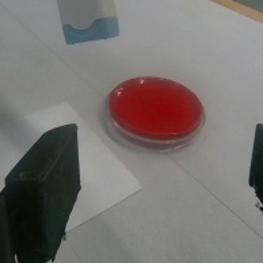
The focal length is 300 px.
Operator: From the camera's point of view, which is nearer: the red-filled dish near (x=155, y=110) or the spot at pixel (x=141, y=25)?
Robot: Measured from the camera, the closer of the red-filled dish near (x=155, y=110) and the spot at pixel (x=141, y=25) is the red-filled dish near (x=155, y=110).
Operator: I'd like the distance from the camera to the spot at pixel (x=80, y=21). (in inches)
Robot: The estimated depth of the spot at pixel (x=80, y=21) from the camera is 5.4 in.
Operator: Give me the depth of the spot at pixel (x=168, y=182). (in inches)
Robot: The spot at pixel (x=168, y=182) sits 7.8 in from the camera.
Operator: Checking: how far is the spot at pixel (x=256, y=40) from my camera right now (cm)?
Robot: The distance from the camera to the spot at pixel (x=256, y=40) is 37.4 cm.
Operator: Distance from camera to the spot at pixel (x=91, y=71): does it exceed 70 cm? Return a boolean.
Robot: false
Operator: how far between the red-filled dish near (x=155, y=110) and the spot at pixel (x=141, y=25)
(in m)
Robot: The red-filled dish near (x=155, y=110) and the spot at pixel (x=141, y=25) are 0.189 m apart.
